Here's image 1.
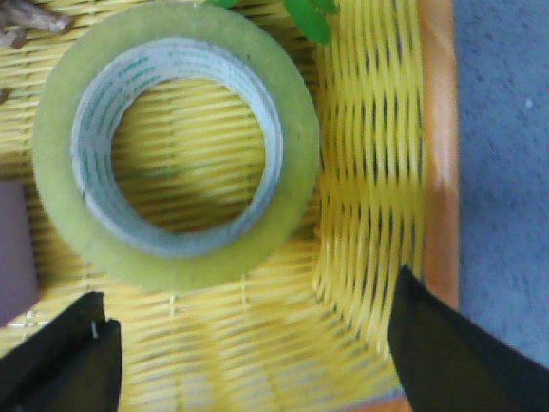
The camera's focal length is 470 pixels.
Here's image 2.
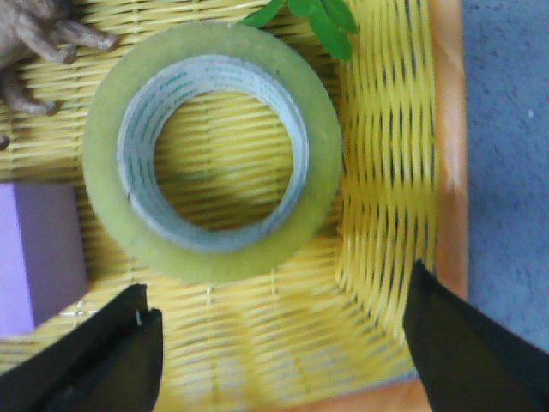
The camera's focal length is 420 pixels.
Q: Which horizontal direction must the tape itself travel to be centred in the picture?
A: right
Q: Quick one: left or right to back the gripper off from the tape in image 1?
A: right
